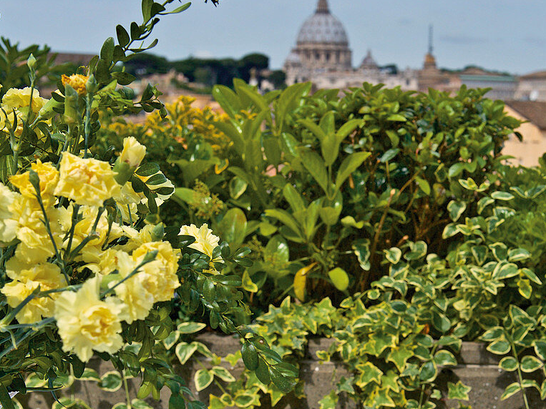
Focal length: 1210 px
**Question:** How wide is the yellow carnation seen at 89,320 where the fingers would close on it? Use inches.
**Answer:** 2.1 in

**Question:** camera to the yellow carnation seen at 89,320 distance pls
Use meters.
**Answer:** 0.911 m

